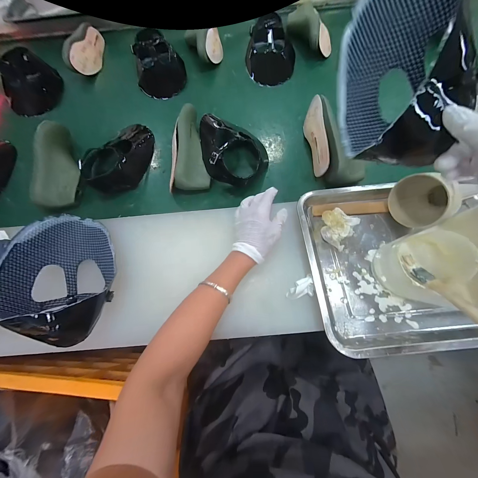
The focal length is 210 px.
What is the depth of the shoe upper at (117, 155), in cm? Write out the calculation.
Edge pixels: (84, 181), (154, 138)
Real size ≈ 20.2 cm
Apparent size = √((154 - 84)² + (181 - 138)²) = 82 px
Distance from the camera = focal length × real size / apparent size = 210 × 20.2 / 82 = 51.7 cm
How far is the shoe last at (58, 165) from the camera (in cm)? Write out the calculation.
Edge pixels: (58, 123), (51, 209)
Real size ≈ 20.6 cm
Apparent size = √((58 - 51)² + (209 - 123)²) = 86 px
Distance from the camera = focal length × real size / apparent size = 210 × 20.6 / 86 = 50.3 cm
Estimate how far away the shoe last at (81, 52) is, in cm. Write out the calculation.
Edge pixels: (85, 22), (85, 76)
Real size ≈ 17.4 cm
Apparent size = 76 - 22 = 54 px
Distance from the camera = focal length × real size / apparent size = 210 × 17.4 / 54 = 67.7 cm
